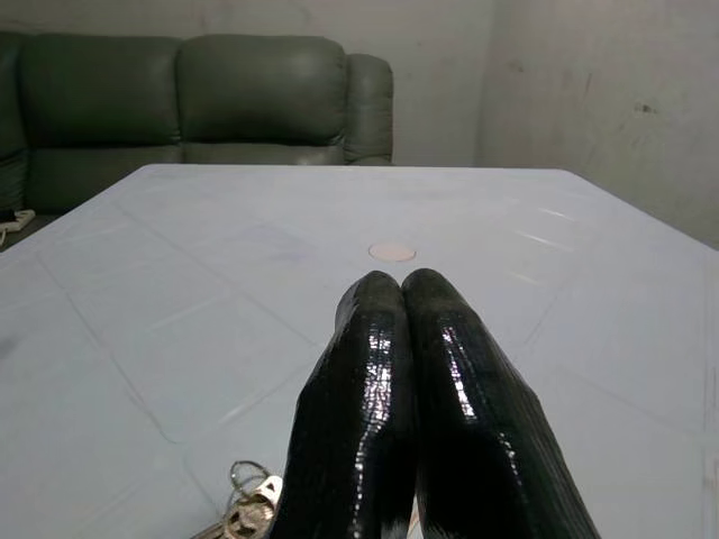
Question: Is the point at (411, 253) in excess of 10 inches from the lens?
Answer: Yep

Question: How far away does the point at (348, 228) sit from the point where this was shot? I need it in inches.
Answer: 21.4 inches

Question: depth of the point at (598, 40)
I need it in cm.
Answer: 100.2 centimetres

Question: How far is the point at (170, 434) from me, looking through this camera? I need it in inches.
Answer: 9.6 inches

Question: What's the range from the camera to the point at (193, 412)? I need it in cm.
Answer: 25.9 centimetres

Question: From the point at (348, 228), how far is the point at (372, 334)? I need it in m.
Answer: 0.478 metres

